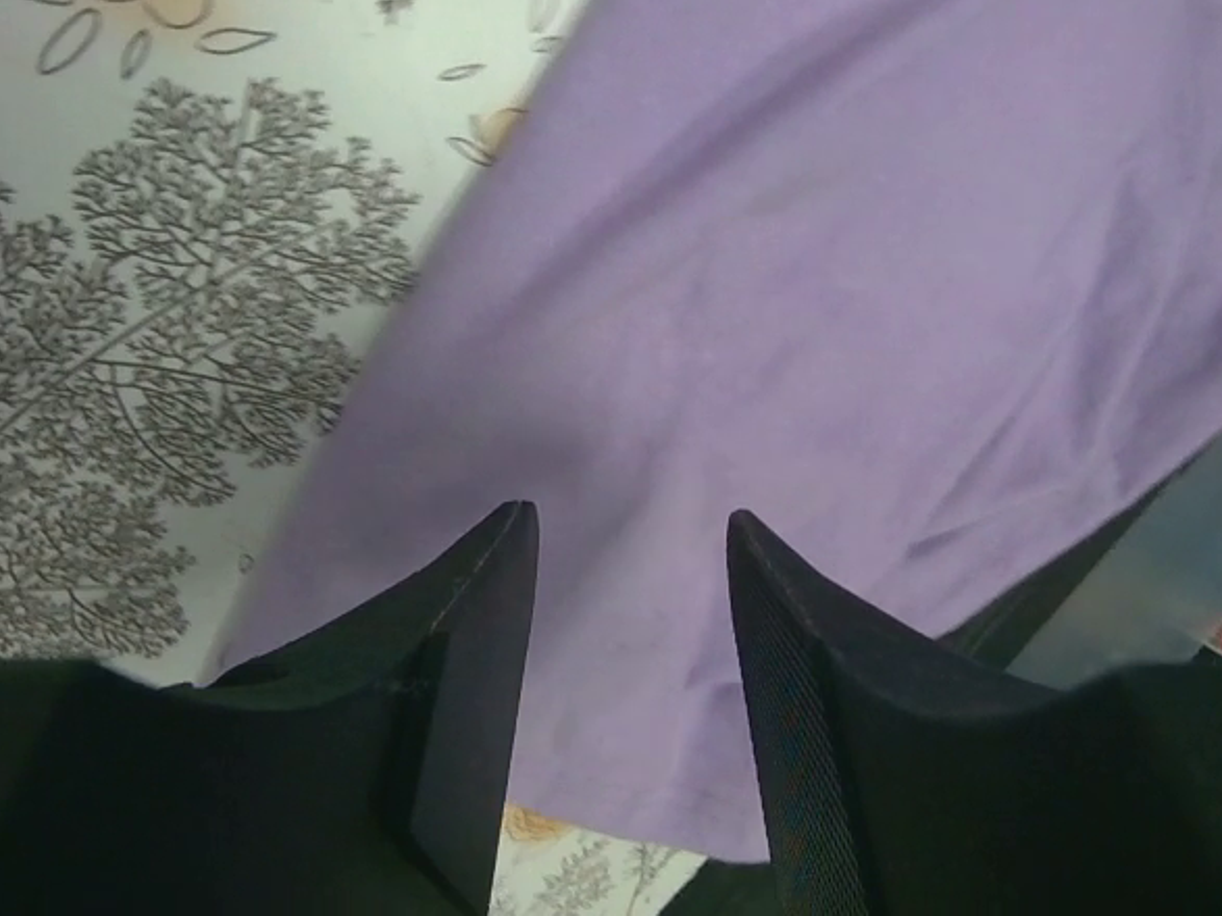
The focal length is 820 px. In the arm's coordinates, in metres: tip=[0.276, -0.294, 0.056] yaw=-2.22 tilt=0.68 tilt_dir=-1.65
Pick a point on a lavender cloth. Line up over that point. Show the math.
Lavender cloth: at (887, 238)
Going straight down, the gripper lands at: (536, 440)
Error right in the picture ~ 0.100 m
Error up in the picture ~ 0.027 m
Picture right, in the arm's axes = (cos(yaw), sin(yaw)) = (cos(-2.22), sin(-2.22)) = (-0.605, -0.797)
Picture up, in the arm's axes = (-sin(yaw), cos(yaw)) = (0.797, -0.605)
Move = error right * picture right + error up * picture up = 0.100 * (-0.605, -0.797) + 0.027 * (0.797, -0.605) = (-0.039, -0.096) m
Goal = tip + move = (0.276, -0.294) + (-0.039, -0.096) = (0.237, -0.390) m
Distance to move = sqrt((-0.039)**2 + (-0.096)**2) = 0.104 m
Lined up before moving (within 0.02 m)? 0.104 >= 0.02, so no
